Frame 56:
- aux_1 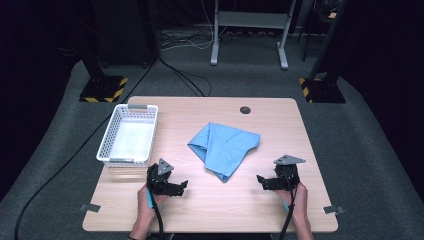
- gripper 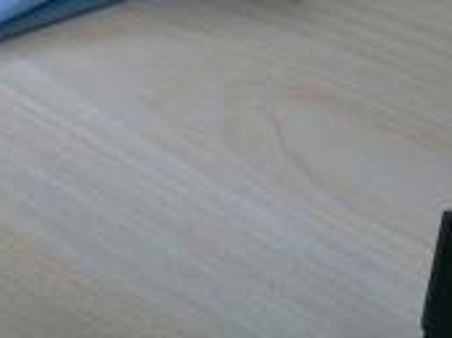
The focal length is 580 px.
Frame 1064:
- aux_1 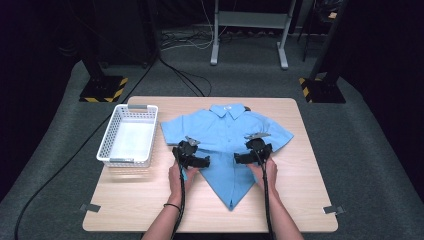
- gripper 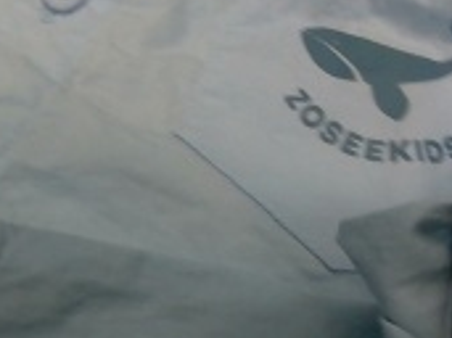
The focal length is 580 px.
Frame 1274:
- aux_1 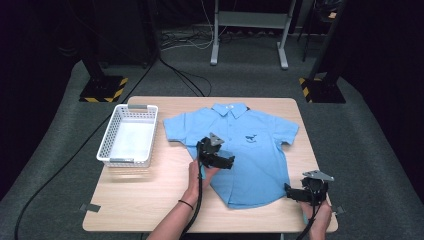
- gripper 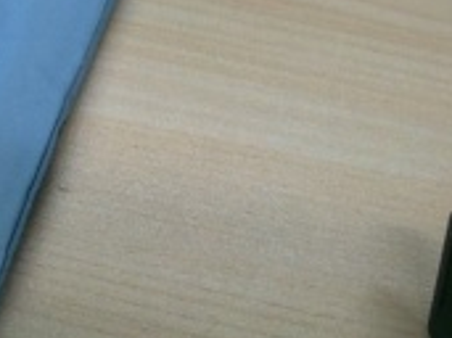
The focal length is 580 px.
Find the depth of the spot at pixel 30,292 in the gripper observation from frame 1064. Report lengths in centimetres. The camera is 11.7 centimetres from the spot at pixel 30,292 in the gripper observation from frame 1064.
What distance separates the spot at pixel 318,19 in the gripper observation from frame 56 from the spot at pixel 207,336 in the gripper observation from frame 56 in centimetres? Estimated: 10.8 centimetres.
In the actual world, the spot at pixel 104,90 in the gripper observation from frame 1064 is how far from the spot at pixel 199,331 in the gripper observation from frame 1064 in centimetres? I get 6.3 centimetres.
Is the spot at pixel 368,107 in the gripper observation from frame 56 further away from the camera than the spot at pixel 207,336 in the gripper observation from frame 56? yes
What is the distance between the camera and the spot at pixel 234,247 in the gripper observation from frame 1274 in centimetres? Estimated at 11.2 centimetres.
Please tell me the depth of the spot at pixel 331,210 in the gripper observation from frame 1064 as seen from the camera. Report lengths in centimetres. 13.7 centimetres from the camera.
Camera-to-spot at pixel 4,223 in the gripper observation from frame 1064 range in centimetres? I'd estimate 12.2 centimetres.
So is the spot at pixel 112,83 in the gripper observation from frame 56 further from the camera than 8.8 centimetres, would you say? yes
